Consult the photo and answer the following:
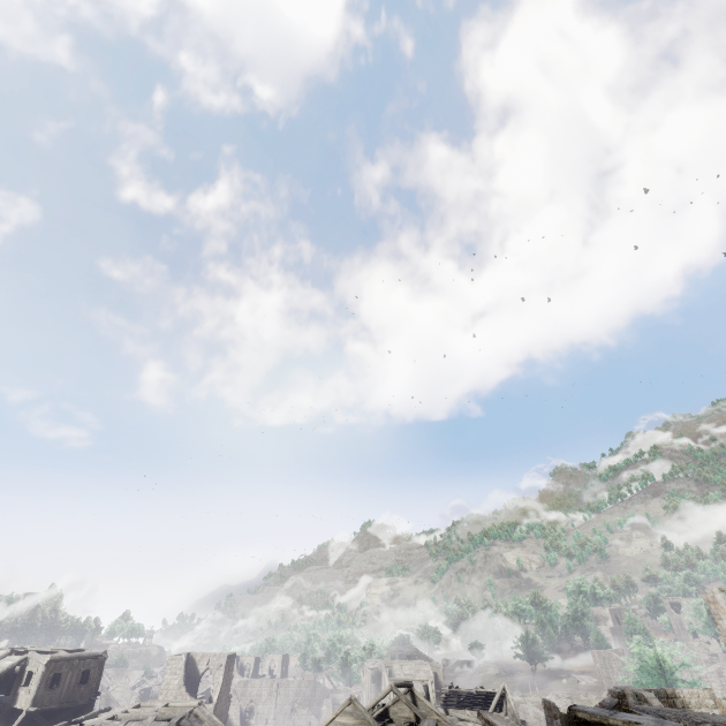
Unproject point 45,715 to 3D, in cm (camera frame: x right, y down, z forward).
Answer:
(-2503, 2787, 2872)

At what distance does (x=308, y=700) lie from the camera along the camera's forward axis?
2685 inches

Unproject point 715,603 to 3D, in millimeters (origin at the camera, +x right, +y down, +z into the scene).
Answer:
(26946, 18546, 28208)

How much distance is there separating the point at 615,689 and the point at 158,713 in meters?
31.4

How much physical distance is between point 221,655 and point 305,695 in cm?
3615

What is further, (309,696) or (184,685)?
(309,696)

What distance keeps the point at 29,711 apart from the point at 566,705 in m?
76.7

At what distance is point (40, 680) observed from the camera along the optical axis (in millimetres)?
27322

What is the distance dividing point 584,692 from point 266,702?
2306 inches

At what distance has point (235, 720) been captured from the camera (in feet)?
193

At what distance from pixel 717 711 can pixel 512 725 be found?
30629 millimetres

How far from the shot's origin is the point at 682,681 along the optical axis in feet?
158

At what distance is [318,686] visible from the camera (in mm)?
69534

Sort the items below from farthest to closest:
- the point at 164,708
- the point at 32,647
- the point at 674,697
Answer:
1. the point at 32,647
2. the point at 164,708
3. the point at 674,697

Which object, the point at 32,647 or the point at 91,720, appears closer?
the point at 91,720

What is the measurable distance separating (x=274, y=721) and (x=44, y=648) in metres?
52.1

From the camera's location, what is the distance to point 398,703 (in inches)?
1472

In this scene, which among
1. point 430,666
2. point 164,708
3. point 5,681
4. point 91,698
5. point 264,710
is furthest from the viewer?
point 264,710

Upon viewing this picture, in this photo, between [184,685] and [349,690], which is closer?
[184,685]

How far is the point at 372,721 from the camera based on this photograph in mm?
26512

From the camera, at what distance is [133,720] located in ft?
83.2

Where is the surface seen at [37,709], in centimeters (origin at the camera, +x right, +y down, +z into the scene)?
(-2365, 2527, 2647)

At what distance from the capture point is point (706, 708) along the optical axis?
78.8 feet
